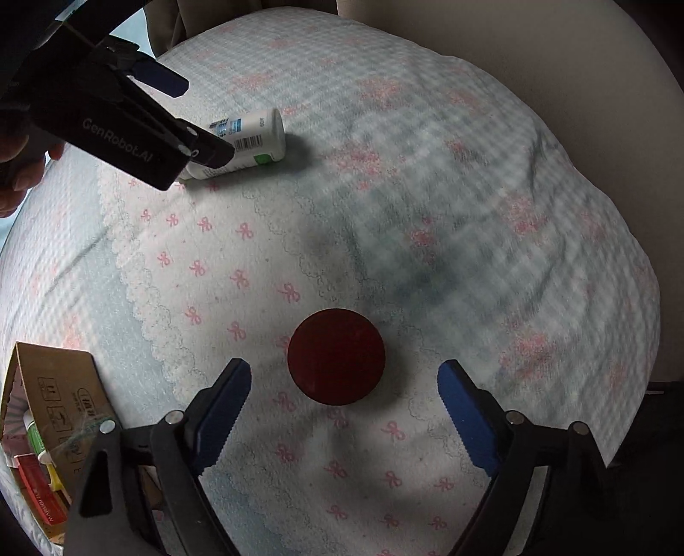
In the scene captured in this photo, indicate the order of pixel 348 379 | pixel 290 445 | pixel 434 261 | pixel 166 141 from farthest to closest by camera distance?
pixel 434 261 > pixel 290 445 > pixel 348 379 > pixel 166 141

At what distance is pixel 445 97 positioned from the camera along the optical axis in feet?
0.691

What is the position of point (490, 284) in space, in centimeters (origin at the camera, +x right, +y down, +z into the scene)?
(10.7, -0.6, 16.8)

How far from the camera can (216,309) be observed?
0.585 feet

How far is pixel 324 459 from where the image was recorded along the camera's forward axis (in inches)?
5.96

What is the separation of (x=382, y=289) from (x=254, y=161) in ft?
0.470

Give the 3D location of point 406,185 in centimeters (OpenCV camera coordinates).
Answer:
(5.0, -8.4, 19.0)

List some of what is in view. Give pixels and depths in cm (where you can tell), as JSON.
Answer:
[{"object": "red lid", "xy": [337, 357], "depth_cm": 13.4}, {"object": "beige wall", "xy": [556, 51]}, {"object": "cardboard box", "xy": [56, 398]}, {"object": "checked bedspread", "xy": [428, 214], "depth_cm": 18.4}]

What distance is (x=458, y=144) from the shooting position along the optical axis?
19.6 cm

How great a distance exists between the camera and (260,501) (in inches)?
5.61

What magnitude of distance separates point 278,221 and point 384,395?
145 millimetres

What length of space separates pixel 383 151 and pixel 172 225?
0.642 feet

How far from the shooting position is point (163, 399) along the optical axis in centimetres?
16.4

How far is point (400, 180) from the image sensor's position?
0.192 m

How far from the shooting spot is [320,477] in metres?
0.148

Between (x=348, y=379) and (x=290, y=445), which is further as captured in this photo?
(x=290, y=445)

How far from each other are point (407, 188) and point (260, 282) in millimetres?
132

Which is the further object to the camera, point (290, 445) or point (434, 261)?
point (434, 261)
